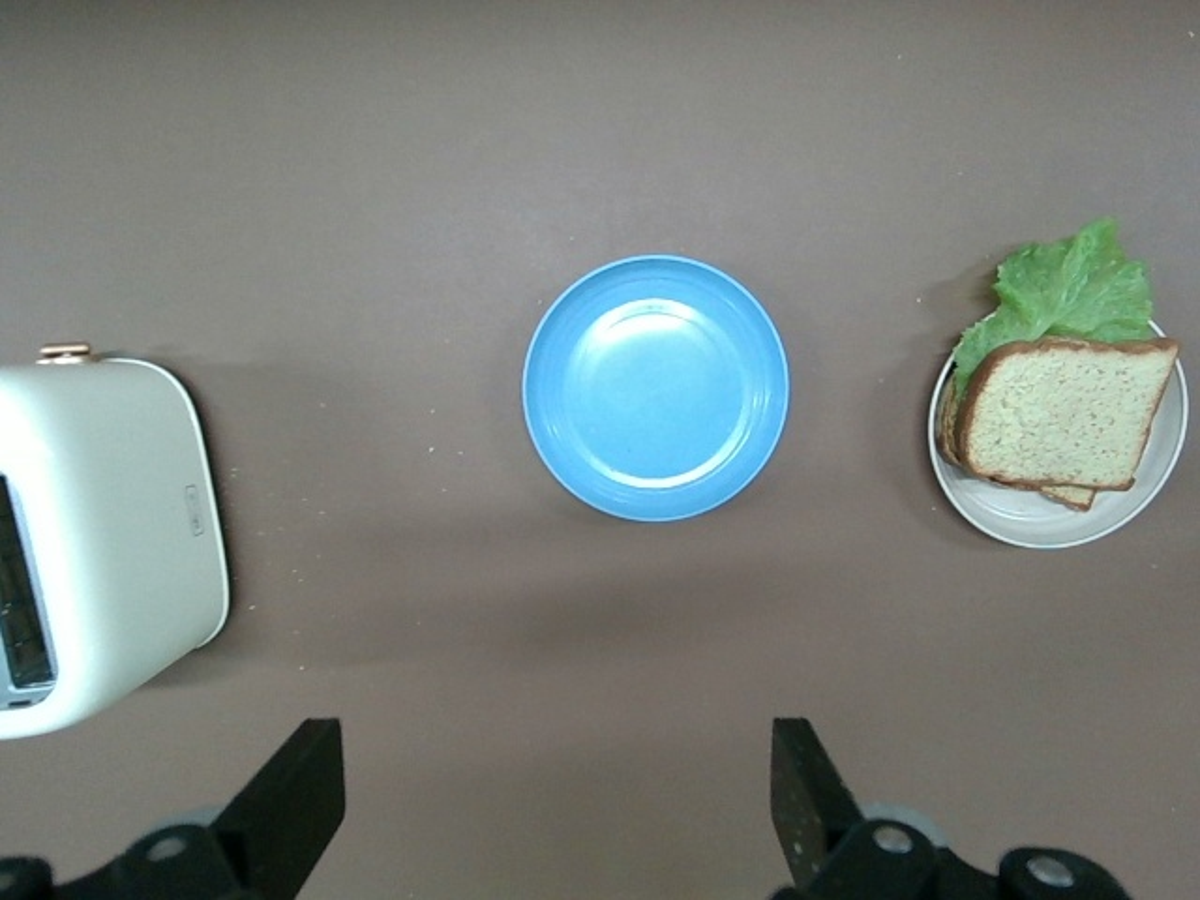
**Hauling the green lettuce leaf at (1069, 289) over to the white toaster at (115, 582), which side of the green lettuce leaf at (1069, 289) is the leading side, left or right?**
left

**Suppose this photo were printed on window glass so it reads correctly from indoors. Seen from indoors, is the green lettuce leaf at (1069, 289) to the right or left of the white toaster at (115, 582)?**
right

